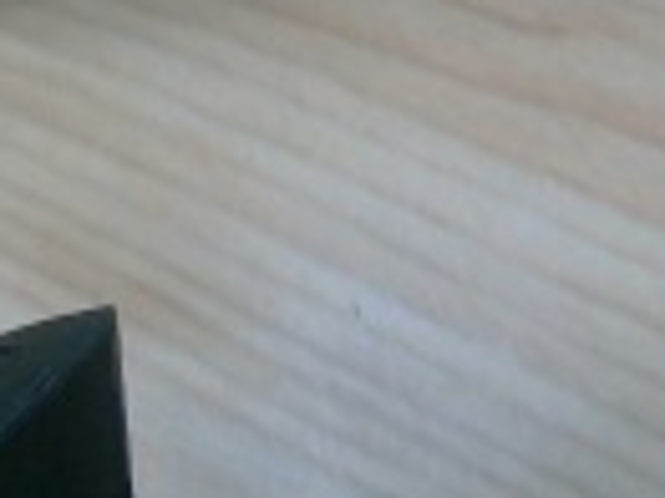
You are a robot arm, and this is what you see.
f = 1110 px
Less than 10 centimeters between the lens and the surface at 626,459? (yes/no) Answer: No
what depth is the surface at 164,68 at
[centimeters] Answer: ~17.8 centimeters
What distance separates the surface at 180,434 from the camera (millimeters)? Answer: ~138 millimeters
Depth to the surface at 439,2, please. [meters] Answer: ~0.183 meters
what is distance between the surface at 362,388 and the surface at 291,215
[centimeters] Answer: ~3.0 centimeters
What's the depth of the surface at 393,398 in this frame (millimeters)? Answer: ~138 millimeters
